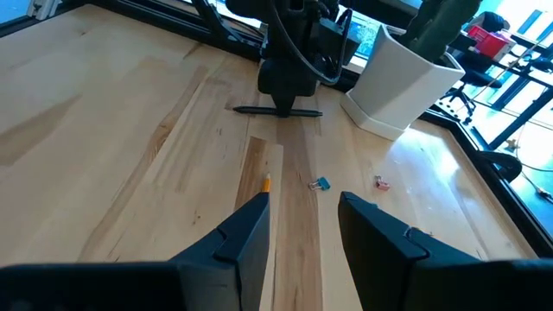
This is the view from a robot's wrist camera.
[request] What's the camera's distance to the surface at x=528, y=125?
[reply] Around 330.5 centimeters.
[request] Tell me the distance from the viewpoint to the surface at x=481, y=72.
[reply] Maybe 266.0 centimeters.
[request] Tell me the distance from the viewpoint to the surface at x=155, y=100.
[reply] I'd estimate 34.2 centimeters.
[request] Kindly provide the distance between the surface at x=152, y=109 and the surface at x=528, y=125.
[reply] It's about 428.2 centimeters.
